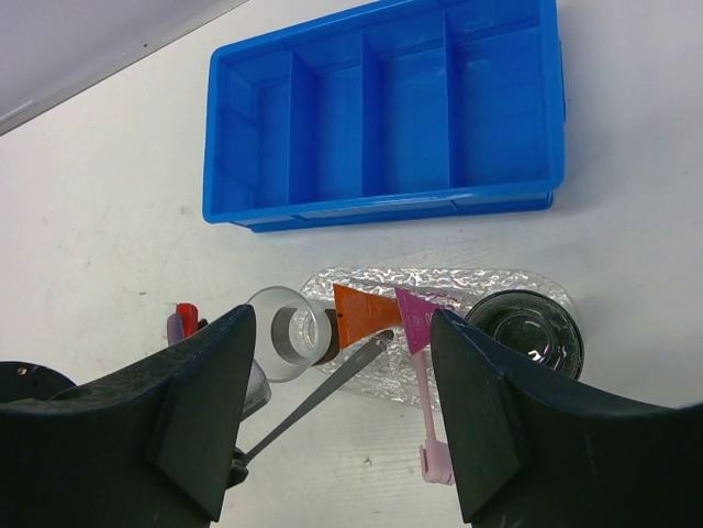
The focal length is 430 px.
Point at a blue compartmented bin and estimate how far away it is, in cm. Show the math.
Location: (406, 109)
Endpoints: (206, 126), (563, 97)
Span in pixels = sqrt((563 - 206)^2 + (126 - 97)^2) = 358 px
True span ≈ 34.9 cm
Distance from the camera = focal length * true span / span in pixels = 430 * 34.9 / 358 = 41.9 cm
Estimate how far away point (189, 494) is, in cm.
8.9
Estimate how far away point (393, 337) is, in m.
0.425
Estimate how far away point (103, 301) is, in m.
0.623
